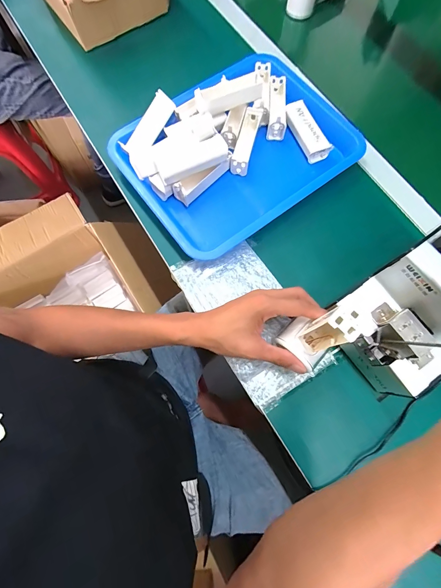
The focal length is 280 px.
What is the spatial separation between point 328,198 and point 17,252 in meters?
0.77

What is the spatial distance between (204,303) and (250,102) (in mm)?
331

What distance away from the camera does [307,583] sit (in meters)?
0.21

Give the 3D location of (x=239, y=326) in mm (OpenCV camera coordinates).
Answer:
(21, 37, 319)

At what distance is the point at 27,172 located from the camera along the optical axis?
1.08m

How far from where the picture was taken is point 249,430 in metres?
0.64

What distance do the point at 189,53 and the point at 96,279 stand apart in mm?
681

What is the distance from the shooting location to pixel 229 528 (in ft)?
1.58

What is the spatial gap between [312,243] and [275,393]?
239 millimetres

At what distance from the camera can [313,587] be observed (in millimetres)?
204

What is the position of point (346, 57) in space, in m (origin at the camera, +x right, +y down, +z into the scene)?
(0.430, -0.805, 0.969)

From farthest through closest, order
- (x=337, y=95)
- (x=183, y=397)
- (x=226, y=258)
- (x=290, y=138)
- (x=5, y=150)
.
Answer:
(x=337, y=95)
(x=5, y=150)
(x=183, y=397)
(x=290, y=138)
(x=226, y=258)

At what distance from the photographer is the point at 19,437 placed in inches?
7.94

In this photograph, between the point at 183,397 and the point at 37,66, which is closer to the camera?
the point at 183,397

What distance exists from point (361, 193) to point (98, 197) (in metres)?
1.17

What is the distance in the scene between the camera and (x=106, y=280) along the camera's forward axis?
37.80 inches

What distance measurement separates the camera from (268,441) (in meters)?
0.60

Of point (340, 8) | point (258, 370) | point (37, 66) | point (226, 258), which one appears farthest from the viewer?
point (37, 66)

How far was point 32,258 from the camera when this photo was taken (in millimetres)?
784

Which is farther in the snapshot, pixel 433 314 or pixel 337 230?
pixel 337 230

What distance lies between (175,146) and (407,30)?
0.97 meters

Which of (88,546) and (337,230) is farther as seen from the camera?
(337,230)

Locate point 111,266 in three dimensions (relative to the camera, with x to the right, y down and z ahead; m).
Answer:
(-0.366, -0.091, 0.951)
